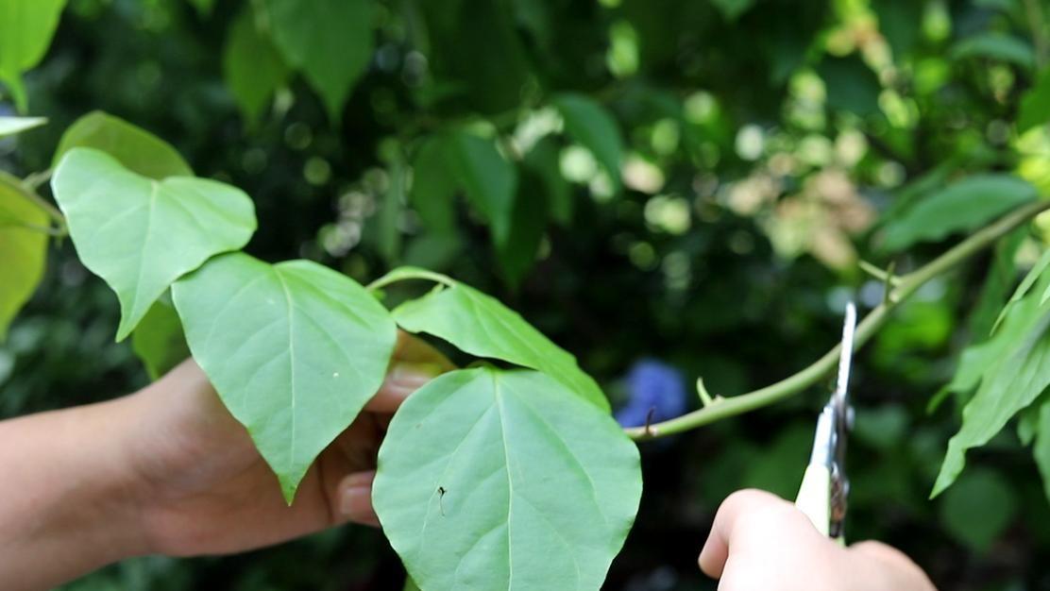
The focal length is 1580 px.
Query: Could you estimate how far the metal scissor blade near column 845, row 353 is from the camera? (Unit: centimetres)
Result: The depth is 61.3 centimetres.
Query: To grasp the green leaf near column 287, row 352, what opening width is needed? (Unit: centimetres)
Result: That'd be about 7.7 centimetres.
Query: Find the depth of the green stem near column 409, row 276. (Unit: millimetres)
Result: Roughly 643 millimetres from the viewpoint.
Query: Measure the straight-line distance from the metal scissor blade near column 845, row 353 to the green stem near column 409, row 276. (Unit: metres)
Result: Straight line: 0.177 metres.
